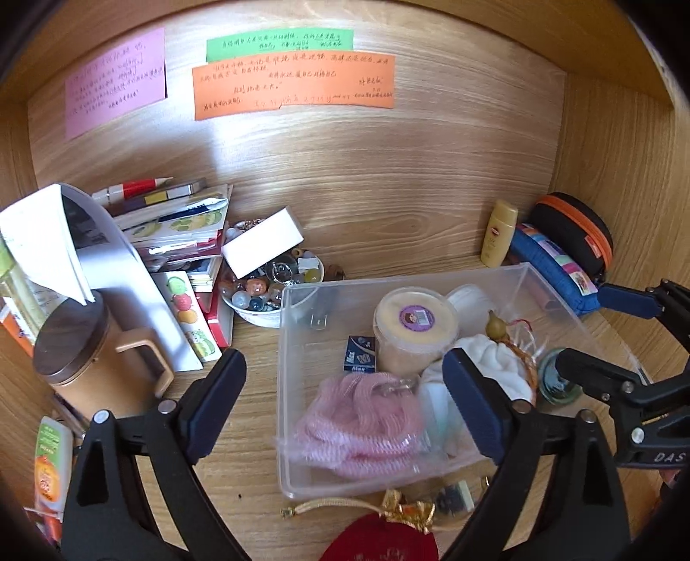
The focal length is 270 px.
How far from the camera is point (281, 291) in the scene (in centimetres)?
23.6

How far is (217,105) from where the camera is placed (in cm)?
19.8

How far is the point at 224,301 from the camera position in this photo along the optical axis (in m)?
0.241

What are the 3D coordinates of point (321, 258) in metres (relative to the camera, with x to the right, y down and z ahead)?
(-0.030, -0.026, 0.332)

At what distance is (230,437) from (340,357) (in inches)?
5.04

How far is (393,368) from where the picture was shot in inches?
8.03

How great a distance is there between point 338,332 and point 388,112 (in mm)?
243

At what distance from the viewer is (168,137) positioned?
19.9cm

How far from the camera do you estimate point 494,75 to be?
22.7 cm

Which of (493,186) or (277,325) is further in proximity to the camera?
(493,186)

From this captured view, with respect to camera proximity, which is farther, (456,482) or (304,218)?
(304,218)

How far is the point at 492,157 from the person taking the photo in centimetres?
30.4

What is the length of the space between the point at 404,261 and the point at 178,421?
343 millimetres

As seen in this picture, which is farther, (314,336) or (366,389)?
(314,336)

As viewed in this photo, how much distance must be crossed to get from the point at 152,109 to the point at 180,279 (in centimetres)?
18.5

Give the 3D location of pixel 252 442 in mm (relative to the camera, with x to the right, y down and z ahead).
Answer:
(-75, 132, 176)

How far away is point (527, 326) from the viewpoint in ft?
0.590

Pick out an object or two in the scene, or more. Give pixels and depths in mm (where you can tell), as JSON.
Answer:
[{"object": "little blue card box", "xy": [360, 354], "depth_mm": 229}, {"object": "clear plastic bin", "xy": [556, 302]}, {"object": "red pouch", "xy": [380, 540]}, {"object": "white cloth", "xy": [492, 363], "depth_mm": 148}, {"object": "lidded tub", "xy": [415, 322], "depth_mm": 198}]
